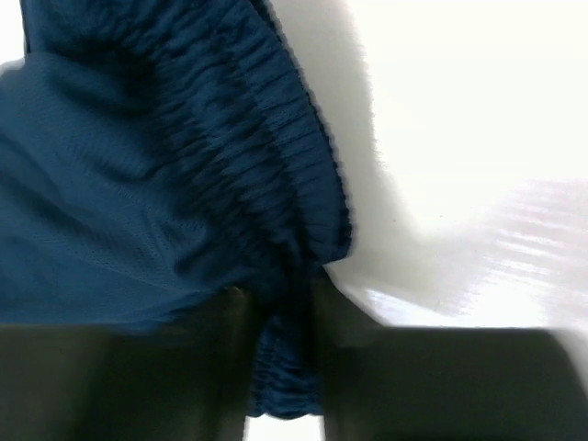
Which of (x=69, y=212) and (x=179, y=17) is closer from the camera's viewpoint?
(x=179, y=17)

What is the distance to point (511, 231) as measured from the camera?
0.395 ft

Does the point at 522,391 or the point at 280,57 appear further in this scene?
the point at 280,57

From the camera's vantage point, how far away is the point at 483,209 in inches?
4.80

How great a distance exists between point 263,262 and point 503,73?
0.096 meters

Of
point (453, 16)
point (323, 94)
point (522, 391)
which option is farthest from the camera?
point (323, 94)

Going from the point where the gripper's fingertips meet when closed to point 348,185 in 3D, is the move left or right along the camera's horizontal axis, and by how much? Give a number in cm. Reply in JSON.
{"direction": "right", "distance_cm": 2.4}

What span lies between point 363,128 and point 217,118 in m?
0.051

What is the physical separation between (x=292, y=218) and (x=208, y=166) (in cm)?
3.3

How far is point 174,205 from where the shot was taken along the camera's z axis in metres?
0.119

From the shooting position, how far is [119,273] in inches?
5.37

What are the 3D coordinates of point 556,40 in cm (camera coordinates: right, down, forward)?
(7.3, -5.1, 10.2)

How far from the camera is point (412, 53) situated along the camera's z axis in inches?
4.61

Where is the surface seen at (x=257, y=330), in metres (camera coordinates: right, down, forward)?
(-0.013, 0.034, 0.108)

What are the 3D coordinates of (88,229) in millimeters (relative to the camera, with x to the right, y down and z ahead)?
(-82, 4, 137)

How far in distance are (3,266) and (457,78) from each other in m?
0.201

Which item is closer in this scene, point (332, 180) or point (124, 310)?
point (332, 180)

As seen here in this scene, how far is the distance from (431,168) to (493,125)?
0.076 feet

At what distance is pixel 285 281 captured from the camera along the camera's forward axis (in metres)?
0.122

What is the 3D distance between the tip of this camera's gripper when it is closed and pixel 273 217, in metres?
0.035

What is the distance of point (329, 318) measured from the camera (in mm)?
84

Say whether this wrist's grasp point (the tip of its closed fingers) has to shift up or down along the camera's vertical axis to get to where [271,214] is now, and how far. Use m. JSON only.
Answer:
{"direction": "up", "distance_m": 0.020}

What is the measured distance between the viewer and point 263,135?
0.119m

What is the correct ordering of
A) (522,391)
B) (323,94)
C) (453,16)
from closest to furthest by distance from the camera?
(522,391) → (453,16) → (323,94)

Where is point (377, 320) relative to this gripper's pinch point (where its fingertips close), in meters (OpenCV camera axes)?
(0.037, 0.023, 0.000)

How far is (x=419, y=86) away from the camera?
11.9 centimetres

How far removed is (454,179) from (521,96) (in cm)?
3.2
